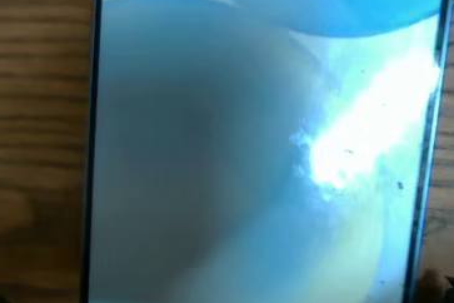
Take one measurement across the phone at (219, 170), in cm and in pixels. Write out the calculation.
Physical span ≈ 7.4 cm
Opposite edges: (89, 165), (428, 180)
Apparent span = √((428 - 89)² + (180 - 165)²) = 339 px
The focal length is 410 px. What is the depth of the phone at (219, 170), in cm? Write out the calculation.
Depth = focal length × physical span / apparent span = 410 × 7.4 / 339 = 8.9 cm
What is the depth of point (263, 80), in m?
0.087
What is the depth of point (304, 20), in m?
0.085
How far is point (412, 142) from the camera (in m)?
0.086
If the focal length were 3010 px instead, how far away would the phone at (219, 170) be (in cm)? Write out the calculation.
Depth = focal length × physical span / apparent span = 3010 × 7.4 / 339 = 65.7 cm
